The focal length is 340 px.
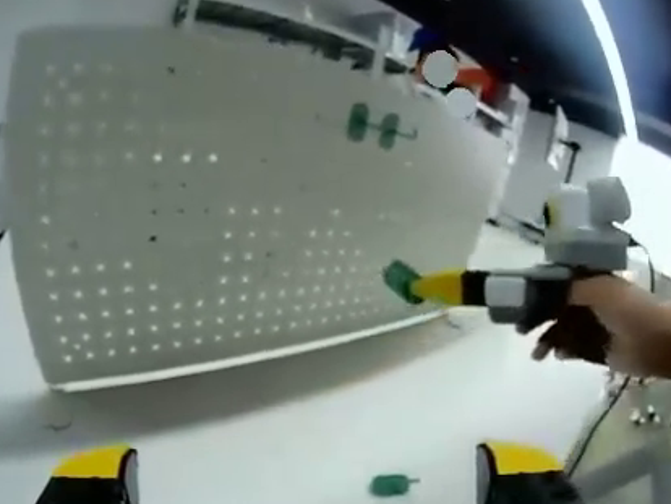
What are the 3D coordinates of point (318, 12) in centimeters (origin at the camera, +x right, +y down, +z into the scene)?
(-9.8, -223.0, 262.7)

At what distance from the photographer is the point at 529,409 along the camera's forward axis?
17.98 inches

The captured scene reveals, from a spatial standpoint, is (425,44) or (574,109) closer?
(425,44)

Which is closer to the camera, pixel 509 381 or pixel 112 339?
pixel 112 339

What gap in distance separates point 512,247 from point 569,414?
125.4 centimetres

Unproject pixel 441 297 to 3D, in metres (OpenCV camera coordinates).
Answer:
(0.082, 0.034, 0.256)

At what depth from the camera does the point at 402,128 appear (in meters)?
0.411

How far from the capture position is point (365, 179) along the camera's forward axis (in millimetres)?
412

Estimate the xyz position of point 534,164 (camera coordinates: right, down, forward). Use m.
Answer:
(3.032, -1.392, 4.523)

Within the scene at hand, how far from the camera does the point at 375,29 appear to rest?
263.6cm

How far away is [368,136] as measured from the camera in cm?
38.6

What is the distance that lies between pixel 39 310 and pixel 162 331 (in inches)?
5.53

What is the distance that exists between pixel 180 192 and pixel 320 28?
8.286ft

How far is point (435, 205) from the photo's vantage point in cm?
51.6

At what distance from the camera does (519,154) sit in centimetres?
468.7

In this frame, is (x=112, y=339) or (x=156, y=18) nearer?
(x=112, y=339)

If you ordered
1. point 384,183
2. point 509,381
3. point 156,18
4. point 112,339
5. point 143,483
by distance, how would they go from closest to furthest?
point 143,483, point 112,339, point 384,183, point 509,381, point 156,18

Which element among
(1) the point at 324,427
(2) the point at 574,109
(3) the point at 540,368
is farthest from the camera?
(2) the point at 574,109

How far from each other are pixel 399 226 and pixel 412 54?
3015 mm

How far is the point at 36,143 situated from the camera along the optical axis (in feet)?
0.619

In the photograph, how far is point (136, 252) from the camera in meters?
0.284

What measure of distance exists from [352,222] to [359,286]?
10.5 centimetres

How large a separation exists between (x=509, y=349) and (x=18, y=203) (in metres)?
0.798
